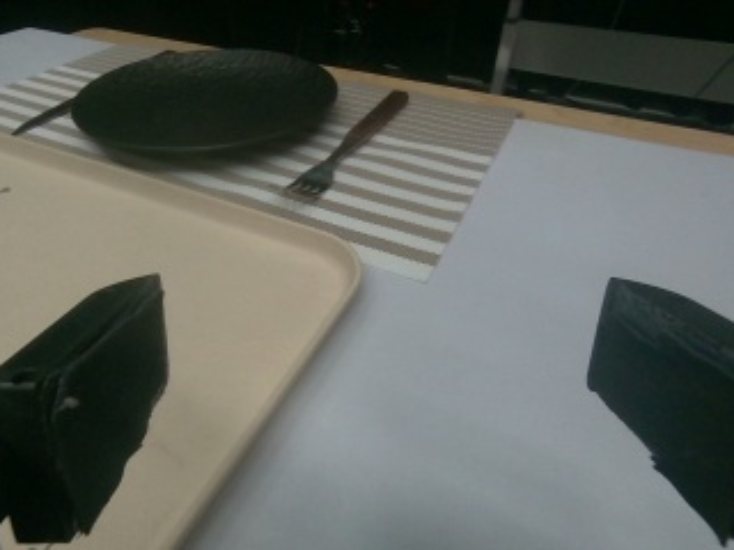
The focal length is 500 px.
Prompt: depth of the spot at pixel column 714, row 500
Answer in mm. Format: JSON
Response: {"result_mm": 72}

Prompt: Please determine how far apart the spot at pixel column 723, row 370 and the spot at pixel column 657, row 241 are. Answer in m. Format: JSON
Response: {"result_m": 0.261}

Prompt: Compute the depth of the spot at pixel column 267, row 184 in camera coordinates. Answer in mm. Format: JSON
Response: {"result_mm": 329}

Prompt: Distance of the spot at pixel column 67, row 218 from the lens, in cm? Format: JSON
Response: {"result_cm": 28.6}

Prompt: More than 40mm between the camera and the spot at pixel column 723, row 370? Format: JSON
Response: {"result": true}

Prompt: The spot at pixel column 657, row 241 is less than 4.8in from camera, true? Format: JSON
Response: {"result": false}

